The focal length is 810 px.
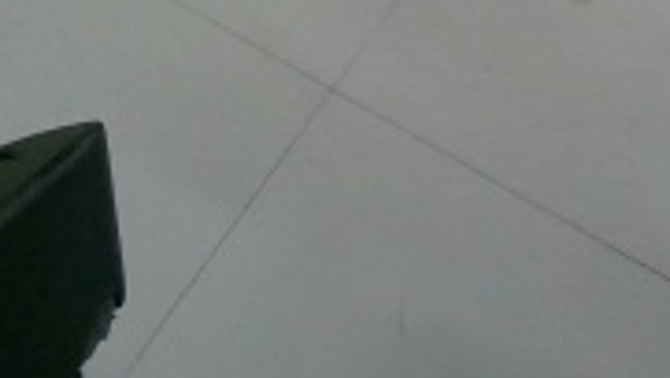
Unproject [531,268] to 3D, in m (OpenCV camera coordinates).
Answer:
(0.044, 0.018, 0.180)

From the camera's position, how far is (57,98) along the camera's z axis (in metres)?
0.213

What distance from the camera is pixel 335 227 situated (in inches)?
7.50

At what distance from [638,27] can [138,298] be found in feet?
0.448

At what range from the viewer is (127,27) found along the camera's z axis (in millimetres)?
216

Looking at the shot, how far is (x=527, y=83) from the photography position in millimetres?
194

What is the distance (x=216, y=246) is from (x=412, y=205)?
0.152ft

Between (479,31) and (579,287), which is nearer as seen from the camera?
(579,287)

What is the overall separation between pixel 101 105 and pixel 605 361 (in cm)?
13.6

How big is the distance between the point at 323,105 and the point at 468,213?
0.147 feet

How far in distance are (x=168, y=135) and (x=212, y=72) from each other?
0.064 ft

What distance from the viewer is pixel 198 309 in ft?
0.623

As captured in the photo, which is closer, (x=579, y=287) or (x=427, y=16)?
(x=579, y=287)

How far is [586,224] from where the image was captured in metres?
0.181

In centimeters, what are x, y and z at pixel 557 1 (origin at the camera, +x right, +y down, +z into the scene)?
(5.7, -4.8, 19.9)

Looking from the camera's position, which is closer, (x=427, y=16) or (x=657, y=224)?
(x=657, y=224)

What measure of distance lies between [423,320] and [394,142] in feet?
0.140

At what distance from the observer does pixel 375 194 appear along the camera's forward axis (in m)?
0.191

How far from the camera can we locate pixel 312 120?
200 millimetres

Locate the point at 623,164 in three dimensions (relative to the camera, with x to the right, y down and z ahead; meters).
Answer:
(0.068, -0.006, 0.183)

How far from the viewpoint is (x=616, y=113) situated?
187mm
